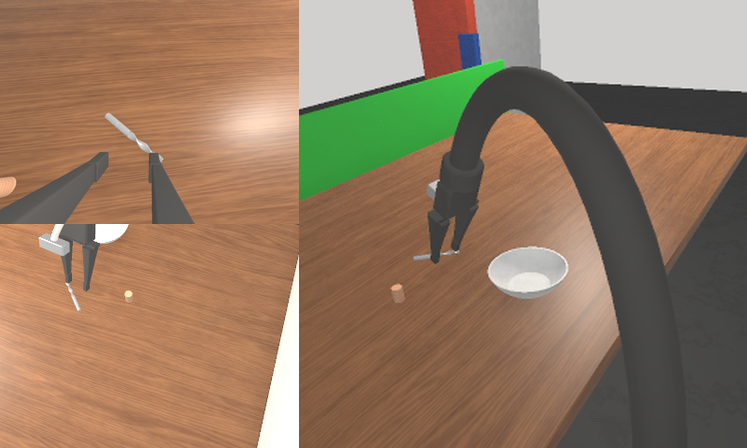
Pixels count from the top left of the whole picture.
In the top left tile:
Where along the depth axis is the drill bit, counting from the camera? 0.134 meters
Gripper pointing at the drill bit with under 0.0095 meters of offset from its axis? No
